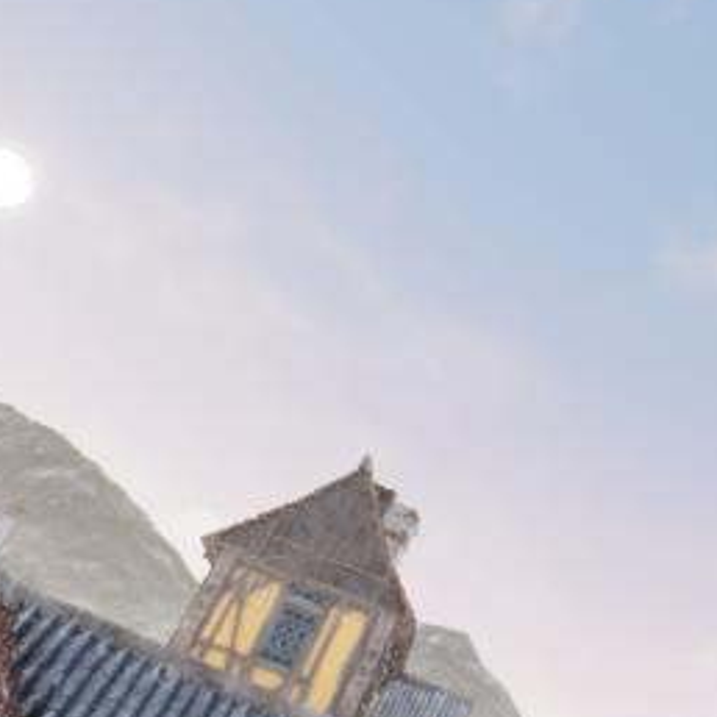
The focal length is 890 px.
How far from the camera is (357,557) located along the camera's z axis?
20216 millimetres

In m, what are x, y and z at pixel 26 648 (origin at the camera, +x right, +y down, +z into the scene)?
(-2.97, 2.80, 8.98)

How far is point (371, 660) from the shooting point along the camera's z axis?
1896cm

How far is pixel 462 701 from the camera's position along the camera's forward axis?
2413cm

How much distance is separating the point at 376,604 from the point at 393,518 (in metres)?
8.10

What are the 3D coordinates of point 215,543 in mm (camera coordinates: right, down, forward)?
(-2901, 4208, 20359)

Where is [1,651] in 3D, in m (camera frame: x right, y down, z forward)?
(-2.87, 2.54, 8.11)

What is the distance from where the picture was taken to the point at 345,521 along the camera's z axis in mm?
20660

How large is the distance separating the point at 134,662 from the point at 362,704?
10.7 metres

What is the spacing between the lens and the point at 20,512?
3669 centimetres

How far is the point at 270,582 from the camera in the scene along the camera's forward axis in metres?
19.8

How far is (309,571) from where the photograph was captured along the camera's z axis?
20.1 metres

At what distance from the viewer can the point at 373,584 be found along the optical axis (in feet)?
65.3

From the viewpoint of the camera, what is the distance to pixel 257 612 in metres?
19.5

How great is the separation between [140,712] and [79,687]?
0.59m

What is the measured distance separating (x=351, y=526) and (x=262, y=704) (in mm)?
11297
